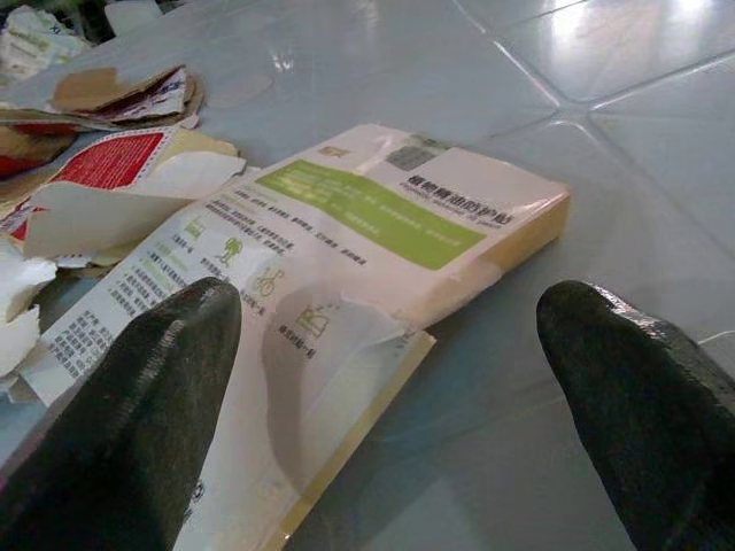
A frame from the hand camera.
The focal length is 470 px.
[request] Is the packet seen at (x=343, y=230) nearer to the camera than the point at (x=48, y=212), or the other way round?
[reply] The packet seen at (x=343, y=230).
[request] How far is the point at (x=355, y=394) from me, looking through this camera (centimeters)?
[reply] 9.1cm.
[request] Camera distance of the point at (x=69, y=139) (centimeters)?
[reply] 29.6cm.
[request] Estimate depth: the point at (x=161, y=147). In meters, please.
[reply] 0.211m.
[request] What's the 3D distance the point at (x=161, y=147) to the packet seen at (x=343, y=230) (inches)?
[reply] 4.9in.
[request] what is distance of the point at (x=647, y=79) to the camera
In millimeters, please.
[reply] 182mm.
